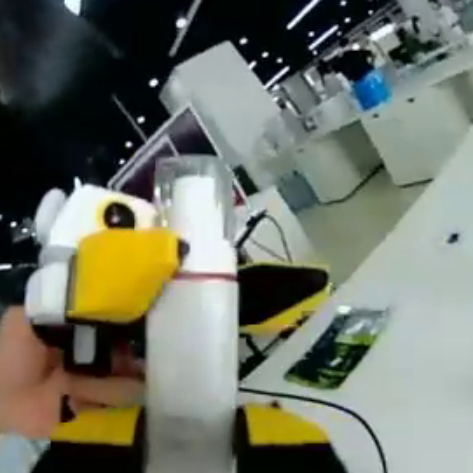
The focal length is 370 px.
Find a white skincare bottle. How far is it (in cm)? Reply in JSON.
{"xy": [194, 342], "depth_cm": 10.3}
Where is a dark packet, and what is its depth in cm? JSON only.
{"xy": [346, 346], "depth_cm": 44.8}
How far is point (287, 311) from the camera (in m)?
0.128
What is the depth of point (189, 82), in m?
4.539
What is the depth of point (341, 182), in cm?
372.1
